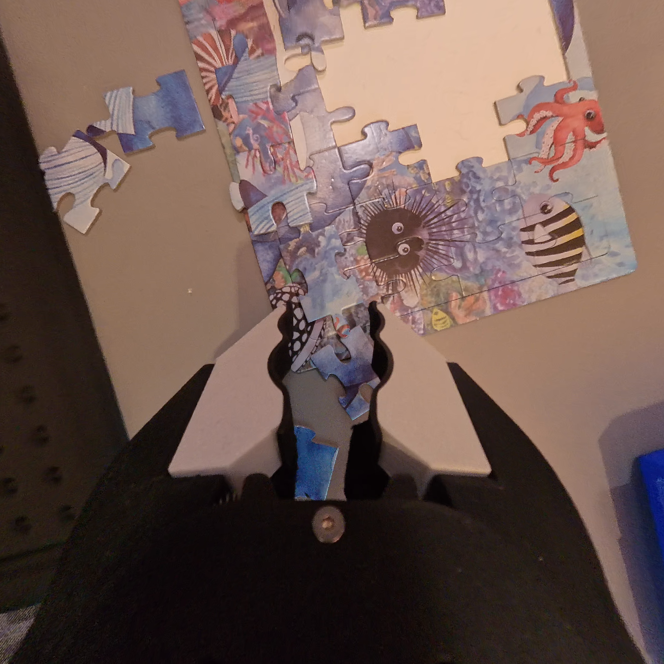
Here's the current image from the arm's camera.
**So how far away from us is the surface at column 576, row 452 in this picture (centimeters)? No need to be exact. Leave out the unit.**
17

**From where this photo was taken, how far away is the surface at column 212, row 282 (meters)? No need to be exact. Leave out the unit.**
0.16

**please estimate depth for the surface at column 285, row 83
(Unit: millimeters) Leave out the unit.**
157

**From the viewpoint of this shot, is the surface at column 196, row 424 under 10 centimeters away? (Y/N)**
Y.

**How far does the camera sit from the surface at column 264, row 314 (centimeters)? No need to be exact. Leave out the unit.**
16

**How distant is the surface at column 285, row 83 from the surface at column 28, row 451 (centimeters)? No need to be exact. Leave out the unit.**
24

